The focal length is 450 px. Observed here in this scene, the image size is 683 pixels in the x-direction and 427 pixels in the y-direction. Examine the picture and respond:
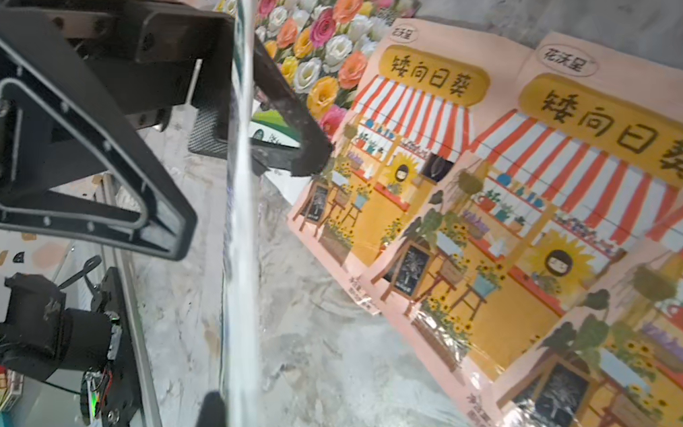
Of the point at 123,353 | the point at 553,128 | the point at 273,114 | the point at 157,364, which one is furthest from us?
the point at 123,353

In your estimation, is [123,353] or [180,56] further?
[123,353]

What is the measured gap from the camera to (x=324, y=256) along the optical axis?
337 mm

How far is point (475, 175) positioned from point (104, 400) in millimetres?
448

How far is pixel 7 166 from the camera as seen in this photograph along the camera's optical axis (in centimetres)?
11.5

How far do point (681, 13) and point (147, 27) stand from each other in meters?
0.237

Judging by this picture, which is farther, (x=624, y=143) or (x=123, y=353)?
(x=123, y=353)

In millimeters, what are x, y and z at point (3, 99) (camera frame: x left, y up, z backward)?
(91, 28, -103)

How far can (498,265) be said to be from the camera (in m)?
0.260

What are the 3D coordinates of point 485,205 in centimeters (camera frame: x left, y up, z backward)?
(-7.3, 0.6, -27.2)

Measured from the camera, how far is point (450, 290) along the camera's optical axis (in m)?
0.273

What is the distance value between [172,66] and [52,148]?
3.34 inches

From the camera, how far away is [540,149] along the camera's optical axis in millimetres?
261

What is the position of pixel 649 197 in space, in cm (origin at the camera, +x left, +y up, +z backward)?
(-12.4, 0.9, -22.9)

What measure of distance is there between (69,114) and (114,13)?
0.059 meters

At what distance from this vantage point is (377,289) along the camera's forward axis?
11.75 inches

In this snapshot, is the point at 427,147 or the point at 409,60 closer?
the point at 427,147

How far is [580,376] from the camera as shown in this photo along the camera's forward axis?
0.747 feet

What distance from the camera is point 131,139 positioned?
0.350 feet

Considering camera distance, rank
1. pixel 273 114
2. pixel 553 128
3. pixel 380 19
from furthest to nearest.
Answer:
pixel 380 19, pixel 553 128, pixel 273 114

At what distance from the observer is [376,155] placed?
32.9 cm

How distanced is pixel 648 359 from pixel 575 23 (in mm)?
155

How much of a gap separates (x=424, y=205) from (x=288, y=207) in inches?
4.93
